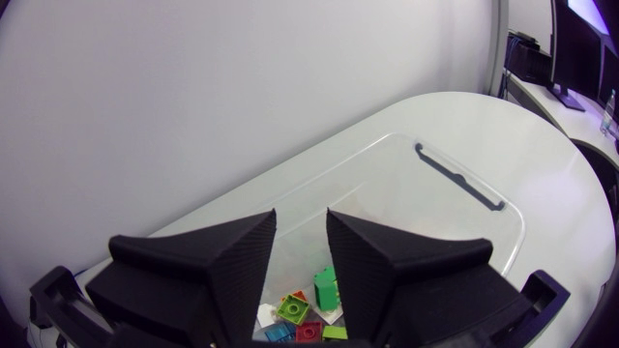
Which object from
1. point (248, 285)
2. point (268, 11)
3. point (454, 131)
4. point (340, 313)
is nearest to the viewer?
point (248, 285)

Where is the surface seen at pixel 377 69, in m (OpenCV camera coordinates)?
(0.211, -0.242, 0.538)

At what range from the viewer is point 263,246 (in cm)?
8.6

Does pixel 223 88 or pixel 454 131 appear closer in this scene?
pixel 223 88

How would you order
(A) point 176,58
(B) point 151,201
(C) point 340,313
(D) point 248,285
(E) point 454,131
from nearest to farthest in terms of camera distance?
(D) point 248,285
(C) point 340,313
(A) point 176,58
(B) point 151,201
(E) point 454,131

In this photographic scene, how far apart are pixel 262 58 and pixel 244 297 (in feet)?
1.286

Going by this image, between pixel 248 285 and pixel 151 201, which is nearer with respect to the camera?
pixel 248 285

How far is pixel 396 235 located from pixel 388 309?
0.090ft

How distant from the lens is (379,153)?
229mm

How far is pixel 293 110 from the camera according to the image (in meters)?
0.468

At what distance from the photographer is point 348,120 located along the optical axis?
0.572 m

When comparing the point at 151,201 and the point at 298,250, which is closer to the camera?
the point at 298,250

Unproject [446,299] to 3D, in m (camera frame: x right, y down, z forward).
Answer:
(0.032, 0.031, 0.032)

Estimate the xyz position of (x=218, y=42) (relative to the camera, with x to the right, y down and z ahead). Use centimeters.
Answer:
(-14.0, -19.6, 31.6)

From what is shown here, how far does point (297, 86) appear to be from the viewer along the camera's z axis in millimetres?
443

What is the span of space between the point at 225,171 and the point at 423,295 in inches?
17.95

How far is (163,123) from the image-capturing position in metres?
0.333

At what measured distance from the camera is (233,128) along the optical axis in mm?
415

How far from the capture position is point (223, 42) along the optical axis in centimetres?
32.2

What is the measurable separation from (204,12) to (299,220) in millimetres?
344

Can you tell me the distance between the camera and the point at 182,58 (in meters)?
0.298

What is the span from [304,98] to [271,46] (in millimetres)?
139

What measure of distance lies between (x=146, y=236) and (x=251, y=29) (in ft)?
1.669
